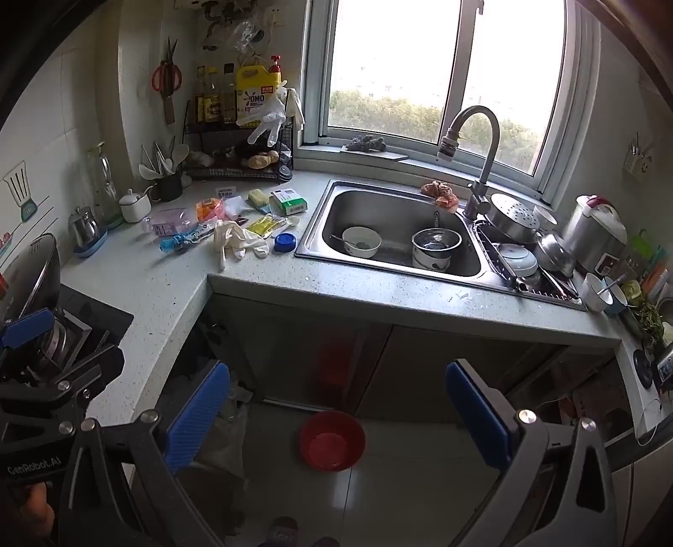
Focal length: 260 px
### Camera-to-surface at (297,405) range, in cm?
93.5 cm

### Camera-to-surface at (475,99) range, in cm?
64.1 cm

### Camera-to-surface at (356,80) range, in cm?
67.5 cm

